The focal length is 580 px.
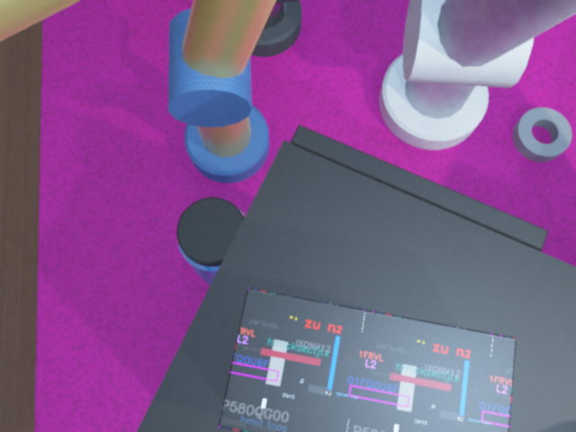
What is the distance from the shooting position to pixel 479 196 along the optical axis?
69.3cm

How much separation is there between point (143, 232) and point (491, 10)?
1.464 ft

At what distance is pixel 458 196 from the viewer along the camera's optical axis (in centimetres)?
36.1

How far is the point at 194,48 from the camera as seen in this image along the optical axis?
1.547 feet

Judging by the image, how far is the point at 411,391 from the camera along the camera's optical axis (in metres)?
0.261

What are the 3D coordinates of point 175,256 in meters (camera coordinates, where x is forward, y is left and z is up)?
(0.674, 0.130, -0.046)

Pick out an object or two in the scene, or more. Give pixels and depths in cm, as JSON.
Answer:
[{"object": "jar", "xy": [208, 234], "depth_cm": 52.7}, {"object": "box", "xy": [362, 372], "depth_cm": 26.3}]

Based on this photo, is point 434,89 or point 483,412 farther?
point 434,89

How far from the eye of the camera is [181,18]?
517mm

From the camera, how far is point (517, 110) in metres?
0.724

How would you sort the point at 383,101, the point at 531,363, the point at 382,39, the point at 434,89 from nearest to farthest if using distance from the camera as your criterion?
the point at 531,363 < the point at 434,89 < the point at 383,101 < the point at 382,39

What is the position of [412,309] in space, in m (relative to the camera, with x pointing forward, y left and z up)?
(0.342, -0.073, -0.055)

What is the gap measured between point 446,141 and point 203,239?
325 mm

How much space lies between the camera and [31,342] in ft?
4.235

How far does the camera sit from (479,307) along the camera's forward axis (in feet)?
1.124

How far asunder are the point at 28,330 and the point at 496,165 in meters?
1.070

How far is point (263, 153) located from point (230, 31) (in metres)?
0.251

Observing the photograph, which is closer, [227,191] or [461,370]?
[461,370]
